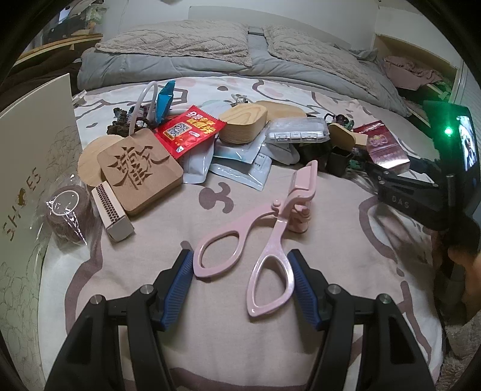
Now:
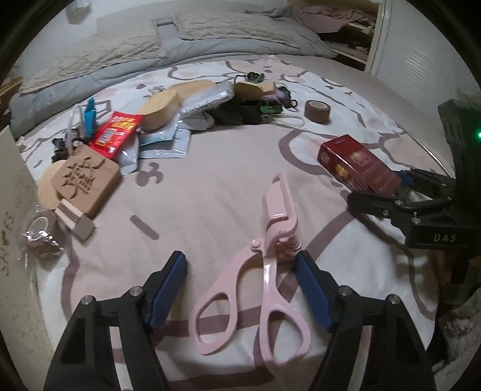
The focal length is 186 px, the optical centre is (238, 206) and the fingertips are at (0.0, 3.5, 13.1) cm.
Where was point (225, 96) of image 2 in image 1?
[321, 136]
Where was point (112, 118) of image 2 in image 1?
[189, 113]
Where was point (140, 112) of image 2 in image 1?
[223, 118]
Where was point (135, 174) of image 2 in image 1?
[199, 189]
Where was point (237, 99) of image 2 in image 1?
[329, 143]
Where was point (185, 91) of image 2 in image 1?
[273, 112]
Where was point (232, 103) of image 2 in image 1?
[324, 145]
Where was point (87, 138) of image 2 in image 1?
[154, 123]
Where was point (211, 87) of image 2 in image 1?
[303, 118]
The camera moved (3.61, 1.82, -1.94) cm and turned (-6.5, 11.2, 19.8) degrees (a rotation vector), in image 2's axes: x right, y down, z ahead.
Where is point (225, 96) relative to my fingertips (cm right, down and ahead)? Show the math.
In image 1: (321, 136)
Lens distortion: too large to triangulate
Estimated depth ≈ 19.1 cm
Right of the camera ≈ -1.6 cm
Down from the camera ≈ -13.1 cm
Offset = (right, down, depth) - fingertips = (-1.6, -13.1, 19.1) - (0.0, 3.5, 13.1) = (-1.6, -16.6, 6.0) cm
Is that point where the fingertips would close? no
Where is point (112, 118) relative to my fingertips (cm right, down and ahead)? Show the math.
In image 1: (189, 113)
Lens distortion: too large to triangulate
Estimated depth ≈ 18.3 cm
Right of the camera ≈ -16.7 cm
Down from the camera ≈ -11.6 cm
Offset = (right, down, depth) - fingertips = (-16.7, -11.6, 18.3) - (0.0, 3.5, 13.1) = (-16.7, -15.1, 5.2) cm
Is that point where the fingertips would close? no
